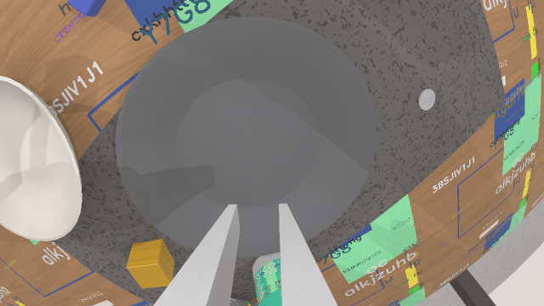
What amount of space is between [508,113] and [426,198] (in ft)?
0.543

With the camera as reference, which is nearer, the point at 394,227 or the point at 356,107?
the point at 356,107

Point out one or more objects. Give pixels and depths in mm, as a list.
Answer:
- cube (150,263): 212 mm
- coin (427,99): 223 mm
- plate (246,132): 205 mm
- bowl (36,167): 180 mm

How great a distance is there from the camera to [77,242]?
22.7 centimetres

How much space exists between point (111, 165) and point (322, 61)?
0.601 ft

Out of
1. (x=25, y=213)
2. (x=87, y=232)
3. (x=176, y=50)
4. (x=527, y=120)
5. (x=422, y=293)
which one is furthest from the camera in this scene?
(x=422, y=293)

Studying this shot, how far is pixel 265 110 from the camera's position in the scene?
20.0 centimetres

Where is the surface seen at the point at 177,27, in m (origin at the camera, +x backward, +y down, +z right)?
(-0.166, -0.086, -0.065)

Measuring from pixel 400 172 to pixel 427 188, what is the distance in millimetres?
57

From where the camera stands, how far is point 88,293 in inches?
10.42

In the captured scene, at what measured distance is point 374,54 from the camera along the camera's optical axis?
0.199m

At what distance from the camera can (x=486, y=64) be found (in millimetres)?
220

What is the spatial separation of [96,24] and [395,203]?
0.326 metres

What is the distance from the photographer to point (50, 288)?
25.3 centimetres

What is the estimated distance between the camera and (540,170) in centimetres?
34.3

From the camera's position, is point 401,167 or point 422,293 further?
point 422,293

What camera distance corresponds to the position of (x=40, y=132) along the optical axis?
0.554 ft

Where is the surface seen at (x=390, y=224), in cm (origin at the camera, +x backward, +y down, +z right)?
(-29.2, 8.4, 13.9)
